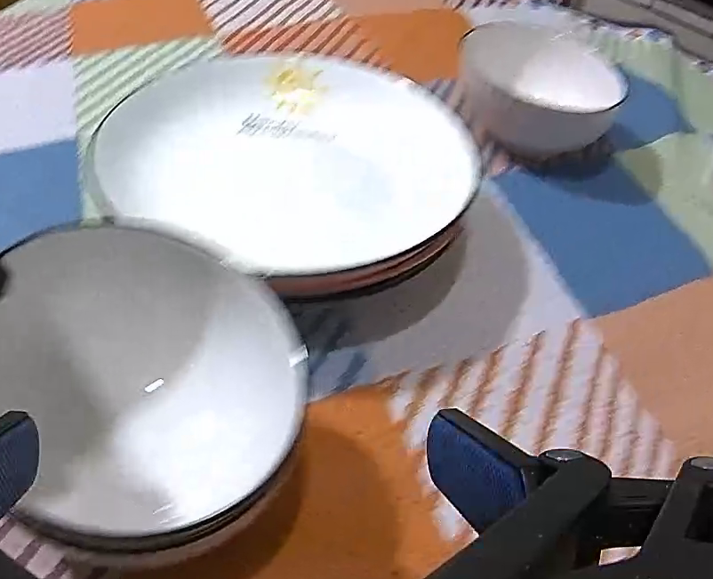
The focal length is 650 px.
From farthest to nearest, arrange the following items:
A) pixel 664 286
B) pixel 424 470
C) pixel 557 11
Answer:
pixel 557 11 > pixel 664 286 > pixel 424 470

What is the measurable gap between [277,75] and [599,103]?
0.22 m

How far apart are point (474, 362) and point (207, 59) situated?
0.33 m

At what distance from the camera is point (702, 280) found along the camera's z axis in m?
0.38

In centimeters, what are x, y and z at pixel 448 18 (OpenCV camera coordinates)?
(9.5, -25.4, 59.3)

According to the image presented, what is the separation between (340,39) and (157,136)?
0.23m

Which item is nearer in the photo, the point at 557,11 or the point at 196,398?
the point at 196,398

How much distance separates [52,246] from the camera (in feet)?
0.71

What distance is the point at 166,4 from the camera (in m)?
0.56

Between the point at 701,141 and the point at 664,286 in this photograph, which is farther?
the point at 701,141

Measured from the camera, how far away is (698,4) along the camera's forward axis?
1192 mm

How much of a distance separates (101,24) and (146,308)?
41.0 cm

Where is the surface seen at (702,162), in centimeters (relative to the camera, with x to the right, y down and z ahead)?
(28.1, -9.6, 47.2)

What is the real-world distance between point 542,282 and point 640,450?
11.0cm

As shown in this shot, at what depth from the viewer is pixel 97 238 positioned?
0.22 metres

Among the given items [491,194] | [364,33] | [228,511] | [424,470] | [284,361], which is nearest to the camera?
[228,511]

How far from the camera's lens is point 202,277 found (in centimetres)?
23.3

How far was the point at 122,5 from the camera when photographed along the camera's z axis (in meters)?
0.55

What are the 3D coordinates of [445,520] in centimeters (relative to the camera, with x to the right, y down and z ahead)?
(3.8, 9.2, 25.5)

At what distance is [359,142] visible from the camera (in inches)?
15.08

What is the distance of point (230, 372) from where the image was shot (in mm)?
226

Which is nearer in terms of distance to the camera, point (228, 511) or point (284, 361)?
point (228, 511)

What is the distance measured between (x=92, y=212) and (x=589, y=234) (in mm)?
297
